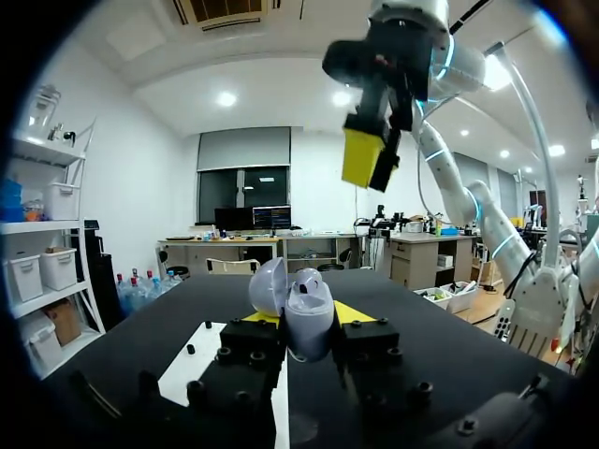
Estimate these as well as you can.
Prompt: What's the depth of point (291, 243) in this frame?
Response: Roughly 279.7 centimetres.

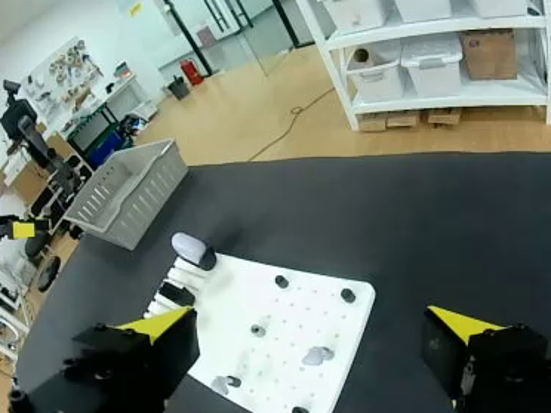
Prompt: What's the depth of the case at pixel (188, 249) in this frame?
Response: Roughly 38.4 centimetres.

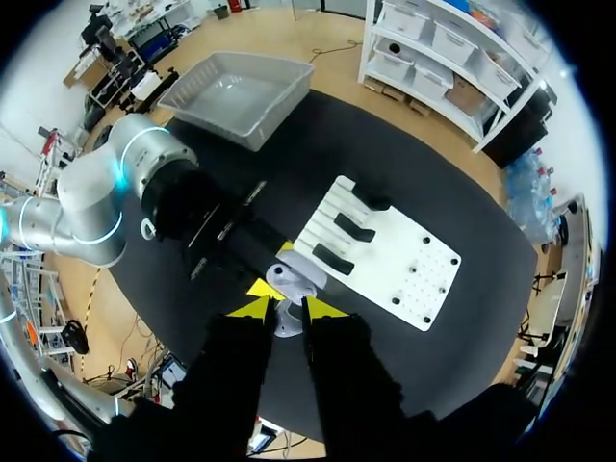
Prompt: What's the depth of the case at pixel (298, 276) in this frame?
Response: Roughly 17.7 centimetres.

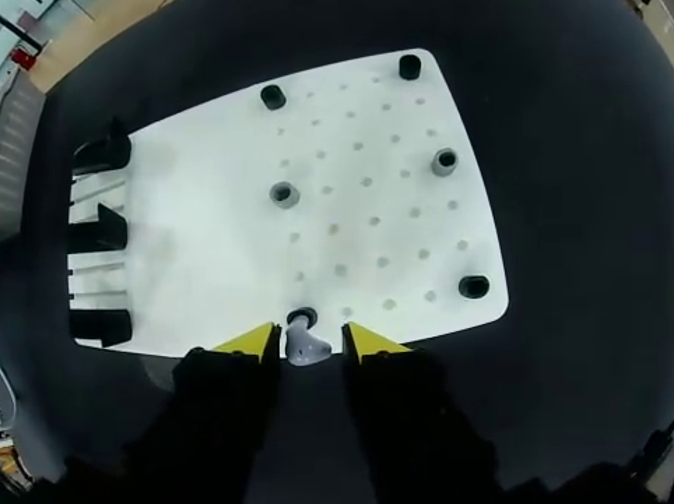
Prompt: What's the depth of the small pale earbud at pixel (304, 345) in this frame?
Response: Roughly 10.1 centimetres.

